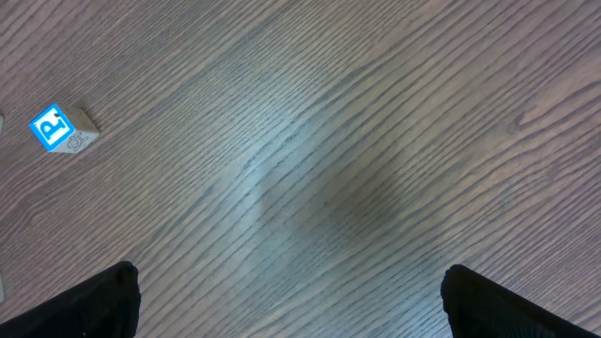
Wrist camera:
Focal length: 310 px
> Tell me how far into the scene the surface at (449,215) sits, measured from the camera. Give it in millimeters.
It's roughly 262 millimeters from the lens.
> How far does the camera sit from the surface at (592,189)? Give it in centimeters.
It's 25.5 centimeters away.
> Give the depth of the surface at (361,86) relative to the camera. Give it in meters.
The surface at (361,86) sits about 0.264 meters away.
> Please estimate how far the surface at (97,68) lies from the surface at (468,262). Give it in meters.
Best guess: 0.375 meters.
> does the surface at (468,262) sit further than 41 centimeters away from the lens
Nope.
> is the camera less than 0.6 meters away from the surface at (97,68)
Yep.
